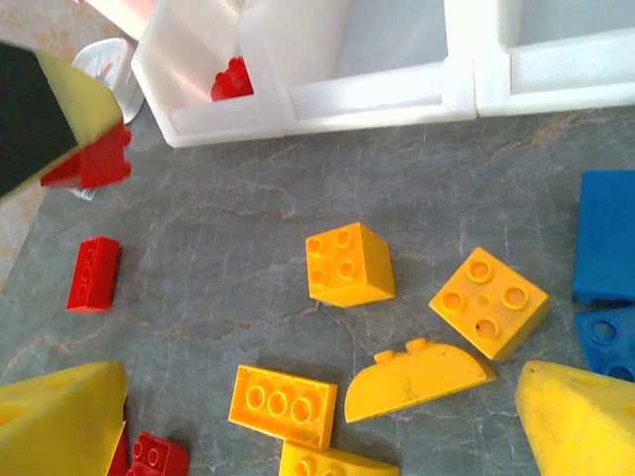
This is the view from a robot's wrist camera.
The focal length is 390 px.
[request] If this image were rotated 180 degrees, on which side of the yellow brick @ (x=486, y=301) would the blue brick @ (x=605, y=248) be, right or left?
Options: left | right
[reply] left
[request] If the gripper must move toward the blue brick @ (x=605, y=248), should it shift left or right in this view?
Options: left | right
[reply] right
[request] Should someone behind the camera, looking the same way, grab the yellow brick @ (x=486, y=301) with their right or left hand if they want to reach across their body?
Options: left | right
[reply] left
